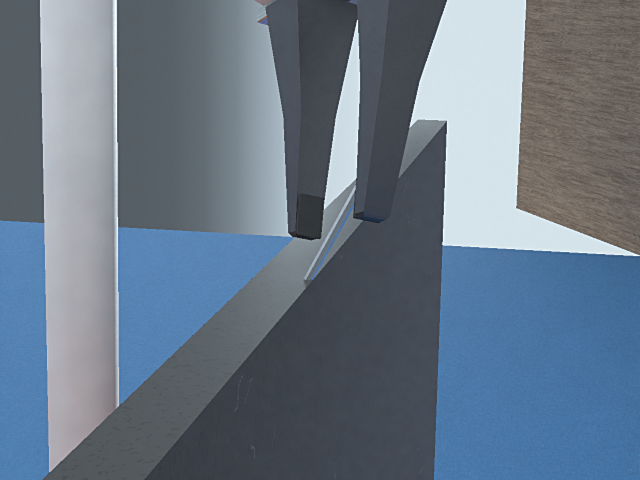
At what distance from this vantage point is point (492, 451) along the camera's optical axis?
9.927 feet

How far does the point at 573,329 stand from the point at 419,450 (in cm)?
330.9

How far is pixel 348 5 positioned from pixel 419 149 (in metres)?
0.294

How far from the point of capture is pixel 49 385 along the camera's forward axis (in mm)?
758

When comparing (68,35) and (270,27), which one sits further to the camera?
(68,35)

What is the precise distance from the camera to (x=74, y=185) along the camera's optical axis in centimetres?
72.1

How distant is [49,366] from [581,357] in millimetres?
3157

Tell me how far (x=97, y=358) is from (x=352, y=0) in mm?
337

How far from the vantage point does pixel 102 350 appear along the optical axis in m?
0.748

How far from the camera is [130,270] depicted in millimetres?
4730

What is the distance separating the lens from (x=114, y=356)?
29.83 inches

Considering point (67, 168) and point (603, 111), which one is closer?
point (67, 168)

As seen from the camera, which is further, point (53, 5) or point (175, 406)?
point (53, 5)

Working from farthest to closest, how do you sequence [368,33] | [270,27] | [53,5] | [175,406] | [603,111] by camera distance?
[603,111], [53,5], [270,27], [368,33], [175,406]

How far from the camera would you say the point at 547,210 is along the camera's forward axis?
5805 millimetres

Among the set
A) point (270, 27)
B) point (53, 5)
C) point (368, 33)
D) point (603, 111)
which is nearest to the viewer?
point (368, 33)

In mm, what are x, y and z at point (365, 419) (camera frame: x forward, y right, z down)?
(582, 20, 79)

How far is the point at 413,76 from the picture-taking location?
41.0cm

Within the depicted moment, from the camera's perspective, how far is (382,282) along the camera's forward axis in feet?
2.011

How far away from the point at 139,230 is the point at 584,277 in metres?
1.838

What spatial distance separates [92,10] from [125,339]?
3225 millimetres

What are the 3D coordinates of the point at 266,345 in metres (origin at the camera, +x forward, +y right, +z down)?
(0.374, -0.015, 0.030)

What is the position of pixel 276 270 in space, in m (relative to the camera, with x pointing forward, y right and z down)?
(0.451, -0.015, 0.010)
